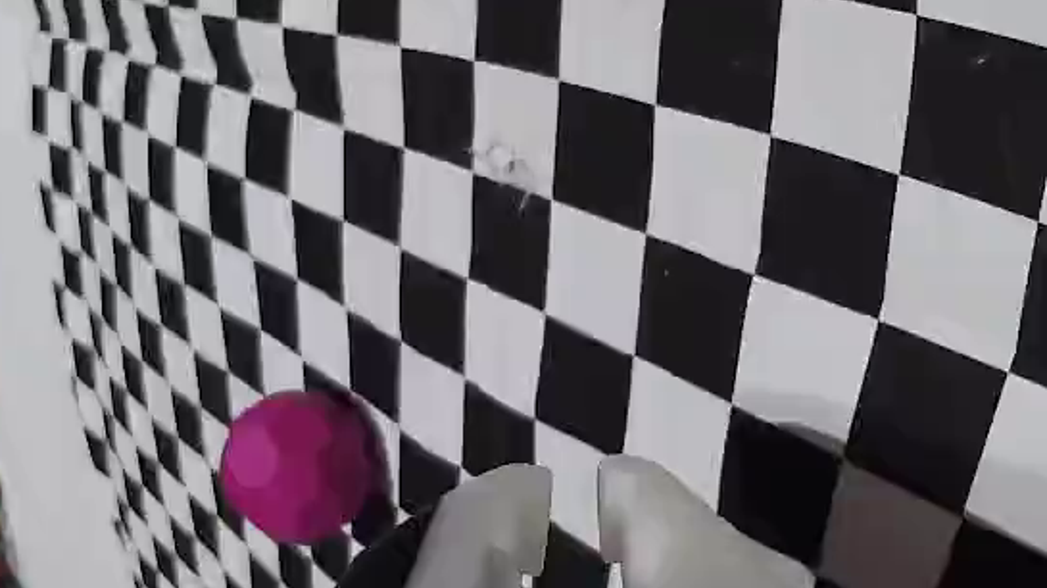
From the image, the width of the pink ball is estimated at 3 cm.
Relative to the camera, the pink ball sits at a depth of 21 cm.
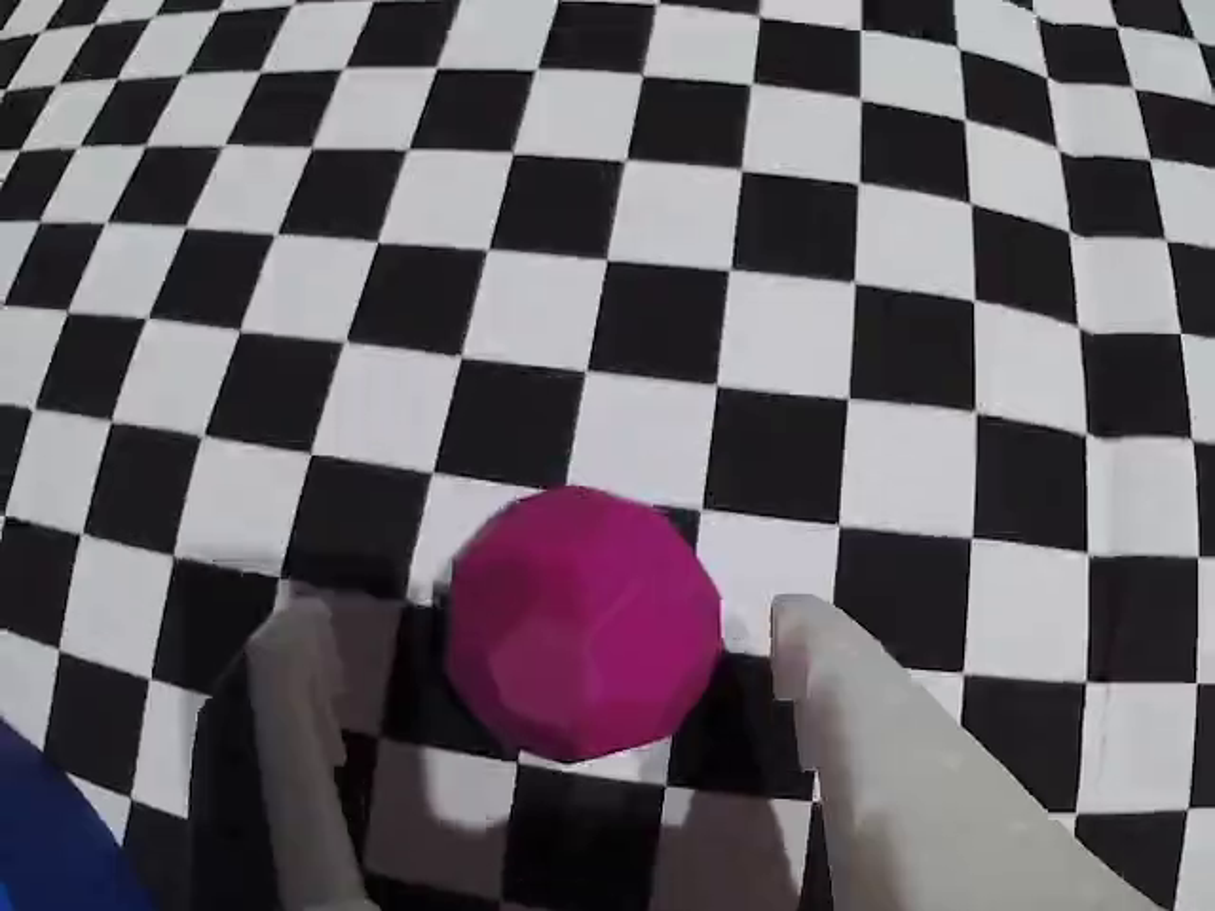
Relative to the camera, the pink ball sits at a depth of 11 cm.
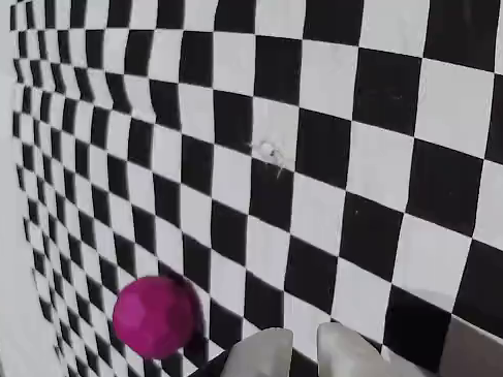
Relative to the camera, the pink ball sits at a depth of 21 cm.
